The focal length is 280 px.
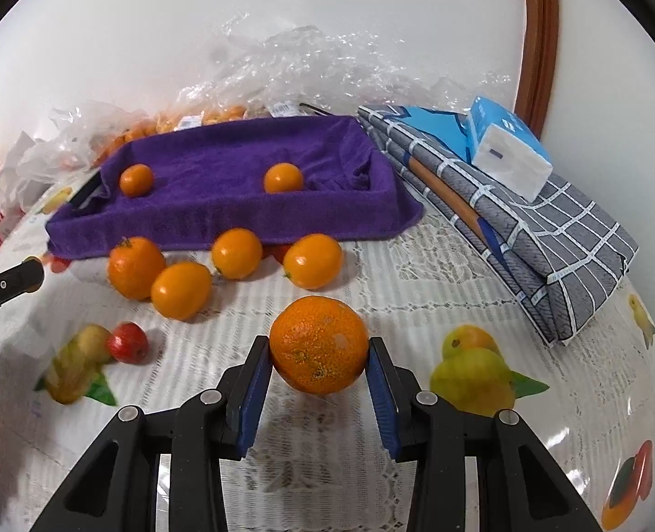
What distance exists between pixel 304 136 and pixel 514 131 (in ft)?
0.81

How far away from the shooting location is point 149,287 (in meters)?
0.15

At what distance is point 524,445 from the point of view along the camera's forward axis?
4.8 centimetres

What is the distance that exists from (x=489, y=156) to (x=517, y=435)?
0.27m

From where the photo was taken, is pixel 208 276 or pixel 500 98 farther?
pixel 500 98

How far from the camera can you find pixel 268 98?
0.38m

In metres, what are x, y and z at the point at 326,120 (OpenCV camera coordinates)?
(-0.001, -0.184, 0.323)

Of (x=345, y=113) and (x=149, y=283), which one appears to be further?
(x=345, y=113)

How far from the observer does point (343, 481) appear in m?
0.09

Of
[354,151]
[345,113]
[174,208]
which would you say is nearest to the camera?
[174,208]

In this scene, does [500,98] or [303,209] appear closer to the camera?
[303,209]

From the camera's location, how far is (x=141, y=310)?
0.16 metres

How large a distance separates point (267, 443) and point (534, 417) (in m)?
0.14

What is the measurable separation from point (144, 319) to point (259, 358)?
0.11 metres

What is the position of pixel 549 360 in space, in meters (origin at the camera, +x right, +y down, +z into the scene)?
(0.143, 0.059, 0.131)

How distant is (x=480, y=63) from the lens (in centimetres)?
38.6

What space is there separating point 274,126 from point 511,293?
1.053 ft

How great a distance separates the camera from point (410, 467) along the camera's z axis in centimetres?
9.7

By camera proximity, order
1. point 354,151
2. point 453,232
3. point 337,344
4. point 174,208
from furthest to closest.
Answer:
1. point 354,151
2. point 453,232
3. point 174,208
4. point 337,344

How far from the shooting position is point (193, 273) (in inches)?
5.92

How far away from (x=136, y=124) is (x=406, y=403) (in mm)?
565

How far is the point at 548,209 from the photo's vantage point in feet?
0.77

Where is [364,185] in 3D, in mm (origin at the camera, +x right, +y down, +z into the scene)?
(31, -68, 229)
